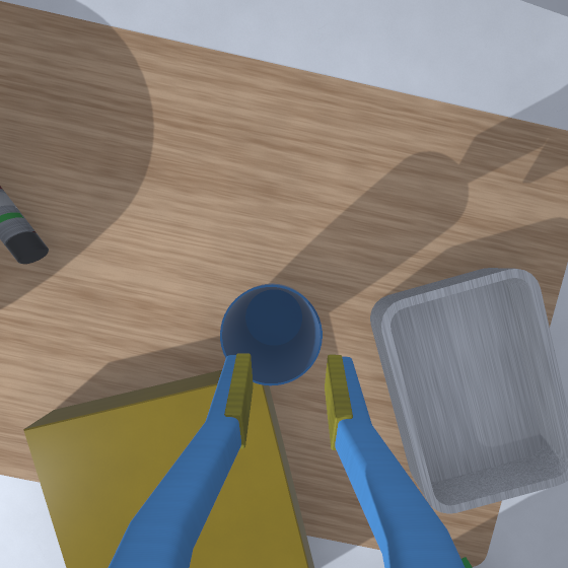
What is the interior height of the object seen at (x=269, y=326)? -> 51 mm
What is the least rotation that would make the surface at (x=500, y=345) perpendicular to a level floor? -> 90 degrees
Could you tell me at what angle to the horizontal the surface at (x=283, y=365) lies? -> 85 degrees
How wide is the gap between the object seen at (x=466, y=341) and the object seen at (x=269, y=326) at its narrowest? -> 42 mm
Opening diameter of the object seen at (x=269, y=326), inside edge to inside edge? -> 49 mm
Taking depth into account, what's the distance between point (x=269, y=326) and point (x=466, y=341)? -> 133 mm
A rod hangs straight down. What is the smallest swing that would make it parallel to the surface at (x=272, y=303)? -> 90 degrees
